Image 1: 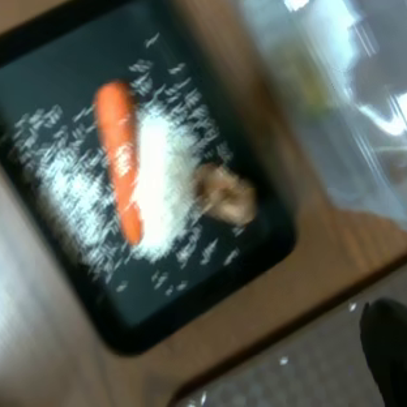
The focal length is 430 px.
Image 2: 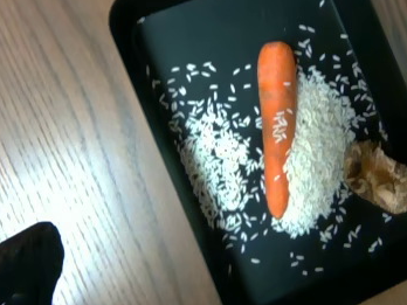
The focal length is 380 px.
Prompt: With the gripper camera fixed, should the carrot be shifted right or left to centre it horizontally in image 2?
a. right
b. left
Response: b.

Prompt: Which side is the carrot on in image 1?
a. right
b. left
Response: b.

